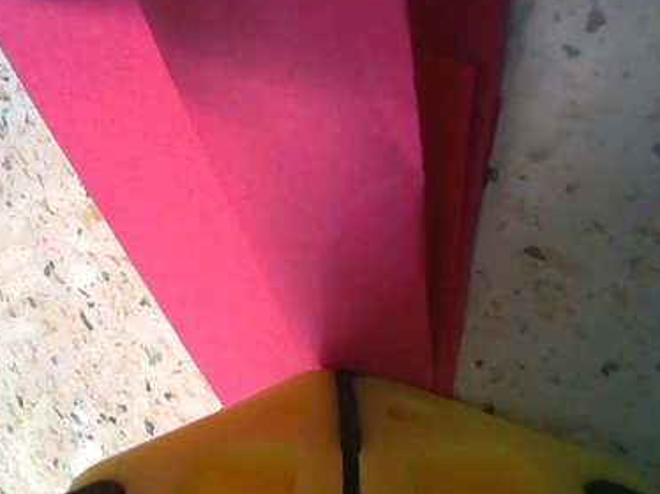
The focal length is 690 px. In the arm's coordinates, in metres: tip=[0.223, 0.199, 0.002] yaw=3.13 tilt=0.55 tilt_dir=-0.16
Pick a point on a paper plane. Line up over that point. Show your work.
Paper plane: at (255, 39)
Spot straight below the gripper: (356, 406)
Error right in the image ~ -0.008 m
Error up in the image ~ 0.051 m
Image right, in the arm's axes = (cos(yaw), sin(yaw)) = (cos(3.13), sin(3.13)) = (-1.000, 0.012)
Image up, in the arm's axes = (-sin(yaw), cos(yaw)) = (-0.012, -1.000)
Move = error right * image right + error up * image up = -0.008 * (-1.000, 0.012) + 0.051 * (-0.012, -1.000) = (0.007, -0.051) m
New position = tip + move = (0.223, 0.199) + (0.007, -0.051) = (0.230, 0.148) m
Distance to move = sqrt(0.007**2 + (-0.051)**2) = 0.051 m
Lined up already (within 0.02 m)? 0.051 >= 0.02, so no
